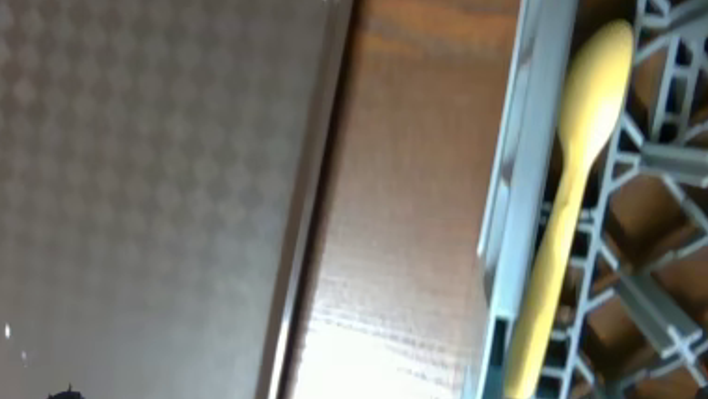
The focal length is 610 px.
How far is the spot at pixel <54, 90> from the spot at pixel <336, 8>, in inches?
Approx. 6.1 in

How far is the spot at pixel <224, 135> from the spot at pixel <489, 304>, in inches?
Approx. 6.6 in

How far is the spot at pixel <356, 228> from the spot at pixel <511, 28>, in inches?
Approx. 4.5 in

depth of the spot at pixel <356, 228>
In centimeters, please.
Approx. 29.4 cm

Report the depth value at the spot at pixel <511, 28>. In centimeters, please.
Approx. 26.7 cm

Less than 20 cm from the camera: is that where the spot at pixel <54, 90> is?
No

